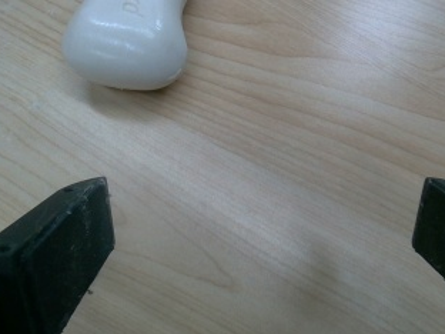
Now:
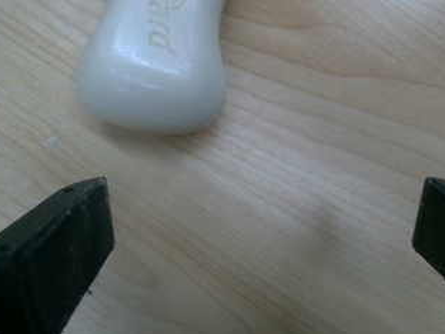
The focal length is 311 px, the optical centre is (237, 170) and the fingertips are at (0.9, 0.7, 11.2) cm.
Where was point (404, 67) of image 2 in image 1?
[337, 50]
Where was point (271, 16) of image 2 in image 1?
[226, 16]
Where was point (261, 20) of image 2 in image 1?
[218, 19]
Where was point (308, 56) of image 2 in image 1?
[258, 43]
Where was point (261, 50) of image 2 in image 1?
[219, 39]
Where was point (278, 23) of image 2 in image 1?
[232, 21]
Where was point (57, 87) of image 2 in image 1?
[44, 65]
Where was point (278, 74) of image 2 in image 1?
[234, 55]
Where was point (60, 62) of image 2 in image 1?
[48, 47]
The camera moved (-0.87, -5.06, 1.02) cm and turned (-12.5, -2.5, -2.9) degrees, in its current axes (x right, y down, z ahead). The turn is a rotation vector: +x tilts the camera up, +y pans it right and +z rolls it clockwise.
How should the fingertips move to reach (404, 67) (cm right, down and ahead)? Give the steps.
Match in image 1: (337, 50)
Lens distortion: small
Corrected for the turn = (337, 50) rotated by (12.5, 2.5, 2.9) degrees = (374, -33)
Parallax in y = -33 - 67 = -100 px
Pixels from centre = -33 - 170 = -203 px
Depth = (focal length * move down - pixels from centre * move ahead) / parallax = (311 * (-5.06) - (-203) * 1.02) / (-100) = (-1573.66 - (-207.06)) / (-100) = -1366.6 / (-100) = 13.7 cm
Right of the camera = (x - centre x) * depth / focal length = (404 - 237) * 13.7 / 311 = 7.4 cm
Down from the camera = (y - centre y) * depth / focal length = (67 - 170) * 13.7 / 311 = -4.5 cm
Offset = (right, down, depth) - fingertips = (7.4, -4.5, 13.7) - (0.9, 0.7, 11.2) = (6.5, -5.2, 2.5) cm
If I closed now, would that point be between the fingertips? no
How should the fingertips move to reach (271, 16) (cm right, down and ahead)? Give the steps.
Match in image 1: (226, 16)
Lens distortion: small
Corrected for the turn = (226, 16) rotated by (12.5, 2.5, 2.9) degrees = (250, -80)
Parallax in y = -80 - 16 = -96 px
Pixels from centre = -80 - 170 = -250 px
Depth = (focal length * move down - pixels from centre * move ahead) / parallax = (311 * (-5.06) - (-250) * 1.02) / (-96) = (-1573.66 - (-255)) / (-96) = -1318.66 / (-96) = 13.7 cm
Right of the camera = (x - centre x) * depth / focal length = (271 - 237) * 13.7 / 311 = 1.5 cm
Down from the camera = (y - centre y) * depth / focal length = (16 - 170) * 13.7 / 311 = -6.8 cm
Offset = (right, down, depth) - fingertips = (1.5, -6.8, 13.7) - (0.9, 0.7, 11.2) = (0.6, -7.5, 2.5) cm
If I closed now, would that point be between the fingertips? no
